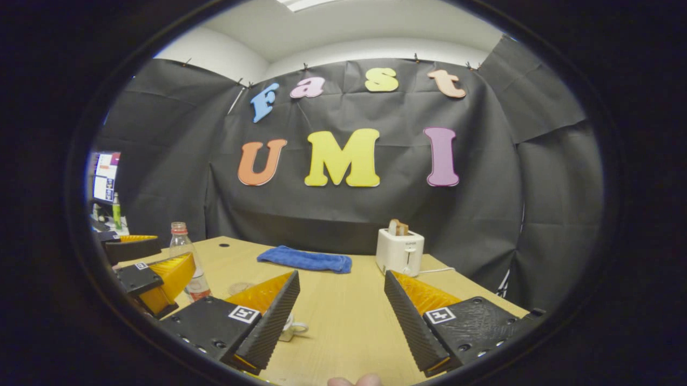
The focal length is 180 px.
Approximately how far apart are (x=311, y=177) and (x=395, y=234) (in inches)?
18.12

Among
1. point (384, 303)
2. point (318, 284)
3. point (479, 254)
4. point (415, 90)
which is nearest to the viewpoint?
point (384, 303)

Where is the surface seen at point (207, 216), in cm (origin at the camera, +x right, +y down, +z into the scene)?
(-85.3, 15.7, 81.4)

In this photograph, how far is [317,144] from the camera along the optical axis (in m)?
0.785

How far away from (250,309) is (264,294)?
0.030 metres

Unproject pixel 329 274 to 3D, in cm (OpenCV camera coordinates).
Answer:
(-4.8, 30.4, 50.6)

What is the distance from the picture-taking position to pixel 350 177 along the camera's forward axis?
0.731 meters

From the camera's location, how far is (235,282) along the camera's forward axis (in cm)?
35.0

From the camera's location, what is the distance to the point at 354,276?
0.496m

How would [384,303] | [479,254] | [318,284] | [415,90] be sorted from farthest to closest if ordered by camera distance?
[415,90]
[479,254]
[318,284]
[384,303]

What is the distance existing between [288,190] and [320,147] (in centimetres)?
27.8

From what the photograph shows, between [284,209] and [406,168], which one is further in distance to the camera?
[284,209]

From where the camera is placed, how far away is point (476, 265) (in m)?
0.535

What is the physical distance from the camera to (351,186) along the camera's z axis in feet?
2.393

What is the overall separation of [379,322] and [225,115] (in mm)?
1525

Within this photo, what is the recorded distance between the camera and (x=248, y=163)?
850 millimetres

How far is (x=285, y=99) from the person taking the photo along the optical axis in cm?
88.3

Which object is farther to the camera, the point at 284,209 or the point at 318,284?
the point at 284,209

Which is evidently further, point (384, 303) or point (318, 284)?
point (318, 284)

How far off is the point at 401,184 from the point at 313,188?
37.9cm

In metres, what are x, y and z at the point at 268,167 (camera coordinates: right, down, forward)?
(-0.390, -0.151, 0.822)

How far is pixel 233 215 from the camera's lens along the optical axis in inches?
32.16

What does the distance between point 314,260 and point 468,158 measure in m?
0.782
